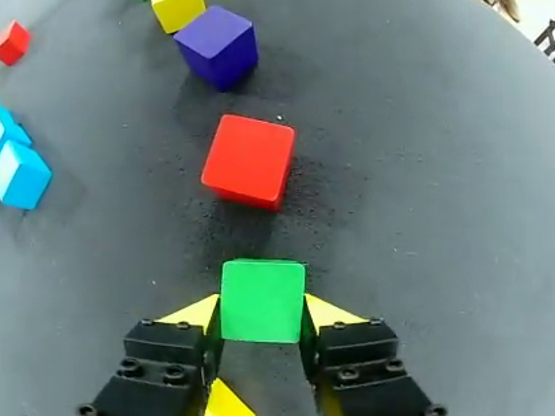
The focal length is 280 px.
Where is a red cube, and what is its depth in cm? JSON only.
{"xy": [249, 160], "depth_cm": 10.4}
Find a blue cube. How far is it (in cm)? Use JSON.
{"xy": [28, 172], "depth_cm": 12.4}
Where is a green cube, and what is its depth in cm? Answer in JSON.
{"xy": [261, 289], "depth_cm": 9.6}
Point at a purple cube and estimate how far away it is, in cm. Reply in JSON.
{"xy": [216, 44], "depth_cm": 11.7}
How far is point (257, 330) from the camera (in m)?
0.09
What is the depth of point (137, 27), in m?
0.16
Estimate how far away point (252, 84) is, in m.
0.14
